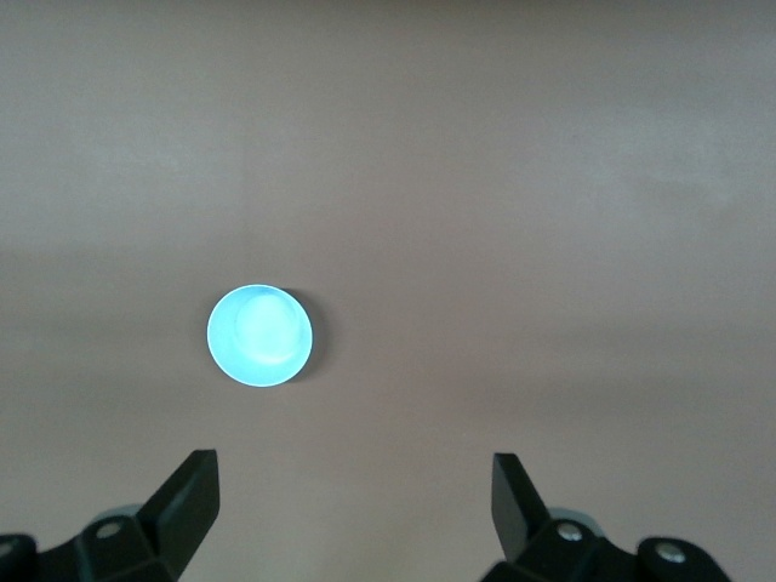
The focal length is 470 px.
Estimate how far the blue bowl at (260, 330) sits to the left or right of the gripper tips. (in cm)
Around 14.6 centimetres left.
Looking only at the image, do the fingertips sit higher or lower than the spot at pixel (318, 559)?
In the image, the fingertips appear higher than the spot at pixel (318, 559).
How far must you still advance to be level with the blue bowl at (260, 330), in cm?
Something like 41.1 centimetres.
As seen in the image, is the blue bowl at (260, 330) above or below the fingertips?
The blue bowl at (260, 330) appears above the fingertips in the image.
